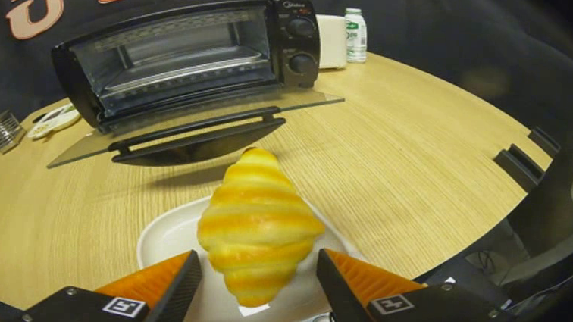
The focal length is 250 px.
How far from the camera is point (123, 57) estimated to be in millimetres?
391

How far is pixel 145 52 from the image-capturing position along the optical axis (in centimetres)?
42.1

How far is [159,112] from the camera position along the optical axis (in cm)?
33.1

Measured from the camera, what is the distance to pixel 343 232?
0.17m

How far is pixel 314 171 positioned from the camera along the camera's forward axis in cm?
22.8

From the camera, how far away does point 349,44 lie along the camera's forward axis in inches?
22.84

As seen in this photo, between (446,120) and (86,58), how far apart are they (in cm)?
54.6

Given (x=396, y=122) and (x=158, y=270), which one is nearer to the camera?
(x=158, y=270)

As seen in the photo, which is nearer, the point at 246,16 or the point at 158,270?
the point at 158,270

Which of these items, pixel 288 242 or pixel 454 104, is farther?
pixel 454 104

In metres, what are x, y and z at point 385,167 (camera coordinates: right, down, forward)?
(0.098, 0.006, 0.231)

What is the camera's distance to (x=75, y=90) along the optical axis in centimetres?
23.7

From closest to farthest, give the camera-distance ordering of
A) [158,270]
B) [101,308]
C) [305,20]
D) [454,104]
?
1. [101,308]
2. [158,270]
3. [305,20]
4. [454,104]

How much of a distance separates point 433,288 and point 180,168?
240 mm

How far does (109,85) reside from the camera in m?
0.29

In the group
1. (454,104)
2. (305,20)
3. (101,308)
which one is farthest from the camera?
(454,104)

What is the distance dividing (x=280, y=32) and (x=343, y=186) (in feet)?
0.83

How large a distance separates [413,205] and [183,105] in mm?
332

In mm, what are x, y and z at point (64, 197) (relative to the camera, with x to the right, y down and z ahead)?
(-247, 44, 192)

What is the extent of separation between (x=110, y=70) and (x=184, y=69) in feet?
0.51

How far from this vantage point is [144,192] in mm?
205

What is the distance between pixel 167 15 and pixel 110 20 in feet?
2.25

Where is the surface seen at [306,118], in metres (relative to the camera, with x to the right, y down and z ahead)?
(0.027, -0.063, 0.316)
